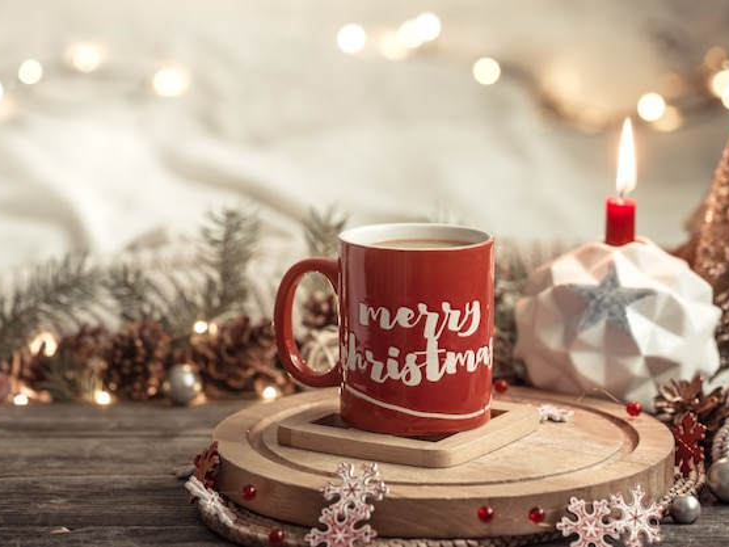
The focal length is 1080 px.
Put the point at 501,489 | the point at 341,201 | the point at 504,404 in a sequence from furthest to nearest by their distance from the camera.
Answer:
the point at 341,201 → the point at 504,404 → the point at 501,489

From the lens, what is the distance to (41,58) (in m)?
1.96

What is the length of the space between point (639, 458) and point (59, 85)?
150 centimetres

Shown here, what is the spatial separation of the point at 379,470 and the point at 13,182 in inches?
44.9

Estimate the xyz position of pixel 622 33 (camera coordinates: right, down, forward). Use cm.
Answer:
(48, -45, 201)

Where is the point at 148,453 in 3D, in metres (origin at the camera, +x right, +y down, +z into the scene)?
(-0.18, 0.15, 0.91)

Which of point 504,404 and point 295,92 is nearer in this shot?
point 504,404

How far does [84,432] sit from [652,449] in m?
0.51

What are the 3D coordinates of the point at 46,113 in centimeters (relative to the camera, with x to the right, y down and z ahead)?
(-55, -28, 187)

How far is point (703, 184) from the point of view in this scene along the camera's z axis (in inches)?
75.3

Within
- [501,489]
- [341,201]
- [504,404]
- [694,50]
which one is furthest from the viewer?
[694,50]

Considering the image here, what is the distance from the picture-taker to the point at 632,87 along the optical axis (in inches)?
79.1

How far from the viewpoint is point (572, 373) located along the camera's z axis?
0.91 metres

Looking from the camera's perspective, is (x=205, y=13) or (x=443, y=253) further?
(x=205, y=13)

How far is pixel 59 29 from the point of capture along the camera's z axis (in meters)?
2.01

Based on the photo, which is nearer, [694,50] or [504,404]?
[504,404]

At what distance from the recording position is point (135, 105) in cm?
194

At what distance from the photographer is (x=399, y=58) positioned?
212 centimetres

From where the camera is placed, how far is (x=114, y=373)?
43.6 inches

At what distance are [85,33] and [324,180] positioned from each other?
590mm

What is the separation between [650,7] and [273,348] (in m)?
1.24

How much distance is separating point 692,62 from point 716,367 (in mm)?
1174

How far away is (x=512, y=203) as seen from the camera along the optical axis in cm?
180
